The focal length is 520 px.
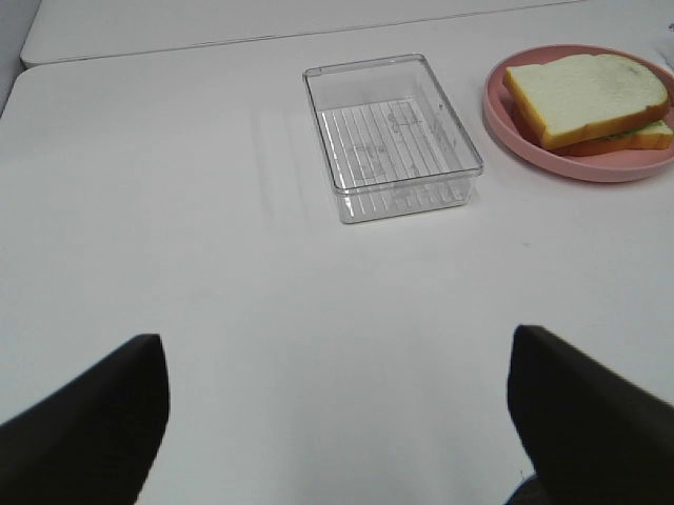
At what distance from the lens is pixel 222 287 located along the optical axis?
43.2 cm

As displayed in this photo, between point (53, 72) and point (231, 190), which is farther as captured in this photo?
point (53, 72)

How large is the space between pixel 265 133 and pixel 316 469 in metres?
0.349

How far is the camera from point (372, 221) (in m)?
0.476

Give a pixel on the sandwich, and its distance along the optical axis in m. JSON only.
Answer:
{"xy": [585, 101], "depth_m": 0.504}

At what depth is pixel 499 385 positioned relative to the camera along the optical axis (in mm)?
372

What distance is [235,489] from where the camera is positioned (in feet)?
1.088

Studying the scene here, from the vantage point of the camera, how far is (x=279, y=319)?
41.1 centimetres

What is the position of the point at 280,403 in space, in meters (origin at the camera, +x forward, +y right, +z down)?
(0.367, -0.038, 0.122)

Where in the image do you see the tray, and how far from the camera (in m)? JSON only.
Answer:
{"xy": [391, 137], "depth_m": 0.554}

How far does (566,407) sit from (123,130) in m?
0.563

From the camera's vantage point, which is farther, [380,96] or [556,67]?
[380,96]

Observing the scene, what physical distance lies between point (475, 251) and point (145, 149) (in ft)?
1.148

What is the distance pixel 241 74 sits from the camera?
2.086 ft

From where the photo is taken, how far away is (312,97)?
1.722 feet

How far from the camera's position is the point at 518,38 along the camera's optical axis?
0.674m

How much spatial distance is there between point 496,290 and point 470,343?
0.056 m

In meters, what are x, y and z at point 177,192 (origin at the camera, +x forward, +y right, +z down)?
(0.506, -0.153, -0.037)

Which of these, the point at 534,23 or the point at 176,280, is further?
the point at 534,23
